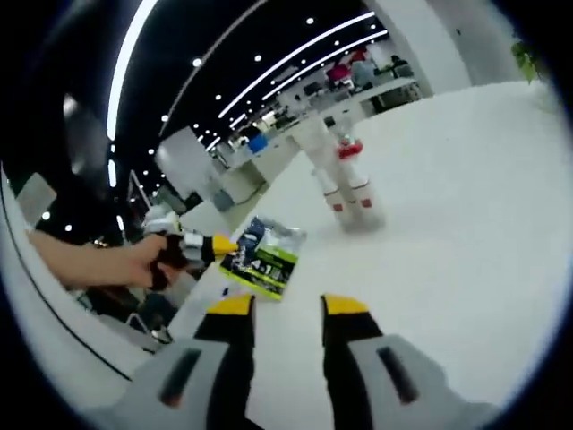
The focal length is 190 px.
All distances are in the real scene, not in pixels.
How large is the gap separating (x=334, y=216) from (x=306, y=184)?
0.252 meters

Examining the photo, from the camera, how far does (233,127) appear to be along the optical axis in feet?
16.965

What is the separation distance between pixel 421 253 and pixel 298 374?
0.213m

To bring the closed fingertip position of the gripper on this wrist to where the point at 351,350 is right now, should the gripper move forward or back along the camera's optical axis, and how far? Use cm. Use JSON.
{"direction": "back", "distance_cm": 7.6}

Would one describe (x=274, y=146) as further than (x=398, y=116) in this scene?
Yes

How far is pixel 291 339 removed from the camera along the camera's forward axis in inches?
8.21

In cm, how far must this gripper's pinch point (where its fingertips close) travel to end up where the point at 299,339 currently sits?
13.3

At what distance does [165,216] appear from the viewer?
1.001 feet

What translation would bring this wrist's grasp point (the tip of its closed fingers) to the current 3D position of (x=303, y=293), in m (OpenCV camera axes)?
(0.014, 0.067, 0.139)

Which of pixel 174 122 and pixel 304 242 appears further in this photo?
pixel 174 122

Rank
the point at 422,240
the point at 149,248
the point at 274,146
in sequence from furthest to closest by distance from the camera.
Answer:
the point at 274,146, the point at 149,248, the point at 422,240

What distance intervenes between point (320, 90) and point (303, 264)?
593.3 centimetres

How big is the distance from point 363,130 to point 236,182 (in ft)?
11.148

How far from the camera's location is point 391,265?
0.696 ft

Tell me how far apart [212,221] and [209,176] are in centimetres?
286.5

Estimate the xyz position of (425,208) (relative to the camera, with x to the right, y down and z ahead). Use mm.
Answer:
(220, -7, 240)

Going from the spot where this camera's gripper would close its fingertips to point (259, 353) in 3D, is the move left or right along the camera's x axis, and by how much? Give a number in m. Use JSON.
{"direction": "left", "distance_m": 0.052}

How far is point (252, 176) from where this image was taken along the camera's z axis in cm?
407.0

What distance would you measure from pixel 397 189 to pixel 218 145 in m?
5.688

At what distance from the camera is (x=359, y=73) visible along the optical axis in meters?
2.910

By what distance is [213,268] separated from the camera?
1.719ft

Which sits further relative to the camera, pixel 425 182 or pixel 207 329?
pixel 425 182

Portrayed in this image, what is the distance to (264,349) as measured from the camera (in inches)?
8.38

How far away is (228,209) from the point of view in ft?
14.601

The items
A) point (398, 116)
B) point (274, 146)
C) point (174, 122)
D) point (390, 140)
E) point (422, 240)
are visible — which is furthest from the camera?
point (174, 122)

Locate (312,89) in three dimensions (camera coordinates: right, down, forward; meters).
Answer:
(0.745, -3.769, 4.792)

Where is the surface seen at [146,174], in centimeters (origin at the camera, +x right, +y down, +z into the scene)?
(-423.9, -115.9, 438.0)
